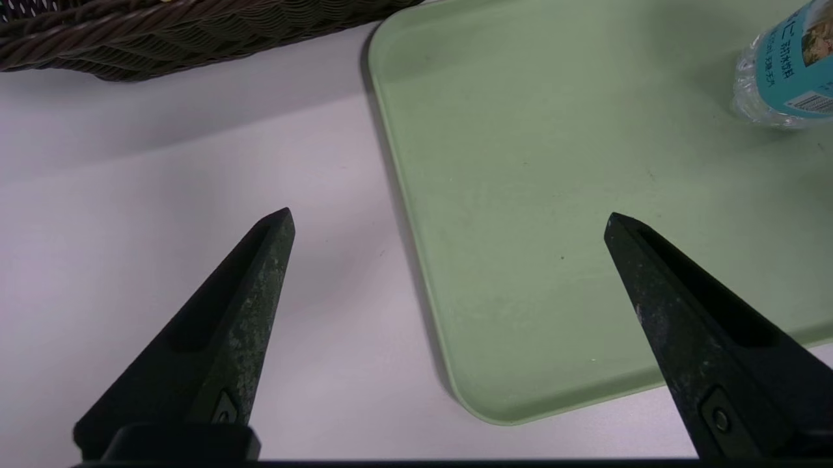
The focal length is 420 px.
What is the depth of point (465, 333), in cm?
25.9
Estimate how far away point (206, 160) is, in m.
0.28
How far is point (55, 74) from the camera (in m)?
0.28
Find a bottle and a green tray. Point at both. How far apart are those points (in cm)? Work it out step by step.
Bottle: at (782, 99), depth ≈ 23.9 cm
Green tray: at (562, 124), depth ≈ 27.3 cm
Offset across the image ≈ 11.6 cm
Depth offset = 27.3 - 23.9 = 3.4 cm
Straight-line distance = √(offset across the image² + depth offset²) = √(11.6² + 3.4²) = 12.1 cm
